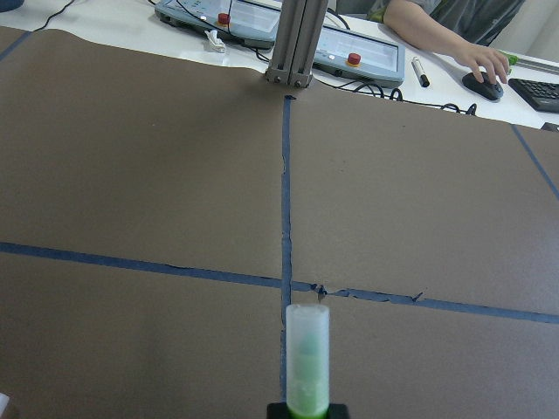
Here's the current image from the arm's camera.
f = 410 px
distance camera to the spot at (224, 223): 418 mm
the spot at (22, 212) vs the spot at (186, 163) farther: the spot at (186, 163)
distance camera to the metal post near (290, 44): 591 mm
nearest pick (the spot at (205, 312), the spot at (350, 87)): the spot at (205, 312)
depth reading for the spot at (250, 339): 335 mm
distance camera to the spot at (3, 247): 351 mm
